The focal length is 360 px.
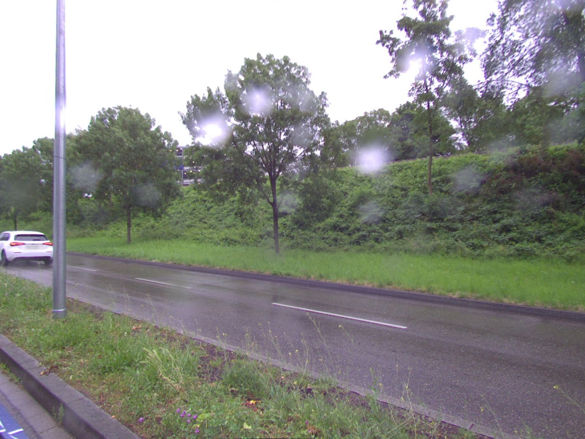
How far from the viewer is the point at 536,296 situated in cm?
812

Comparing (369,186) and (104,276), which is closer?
(104,276)

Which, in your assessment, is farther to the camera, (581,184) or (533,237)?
(581,184)

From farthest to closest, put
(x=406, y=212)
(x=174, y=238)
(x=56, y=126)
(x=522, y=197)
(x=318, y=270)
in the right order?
1. (x=174, y=238)
2. (x=406, y=212)
3. (x=522, y=197)
4. (x=318, y=270)
5. (x=56, y=126)

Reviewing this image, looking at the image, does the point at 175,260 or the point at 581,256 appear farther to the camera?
the point at 175,260

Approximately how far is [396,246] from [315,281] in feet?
23.5

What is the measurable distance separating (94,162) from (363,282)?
21.5 meters

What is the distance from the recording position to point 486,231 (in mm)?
15722

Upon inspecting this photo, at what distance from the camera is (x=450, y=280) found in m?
9.23

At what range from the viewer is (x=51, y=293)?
24.3ft

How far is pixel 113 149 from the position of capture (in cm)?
2401

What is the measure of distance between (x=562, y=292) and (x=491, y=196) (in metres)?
10.8

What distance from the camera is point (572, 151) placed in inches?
773

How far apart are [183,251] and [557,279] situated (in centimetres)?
1685

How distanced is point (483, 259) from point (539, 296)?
20.2ft

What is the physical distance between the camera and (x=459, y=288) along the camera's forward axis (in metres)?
9.08

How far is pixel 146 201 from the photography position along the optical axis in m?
24.3

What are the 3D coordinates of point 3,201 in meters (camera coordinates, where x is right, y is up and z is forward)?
(-34.74, 2.15, 42.24)

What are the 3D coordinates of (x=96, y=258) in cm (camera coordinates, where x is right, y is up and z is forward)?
(-1127, -215, 2042)

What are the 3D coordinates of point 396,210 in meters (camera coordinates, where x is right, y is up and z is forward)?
(5.94, 0.52, 21.16)

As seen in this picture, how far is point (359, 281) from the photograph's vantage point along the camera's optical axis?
34.9ft

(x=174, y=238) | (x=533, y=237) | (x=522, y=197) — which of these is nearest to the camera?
(x=533, y=237)

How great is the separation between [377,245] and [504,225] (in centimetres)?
527
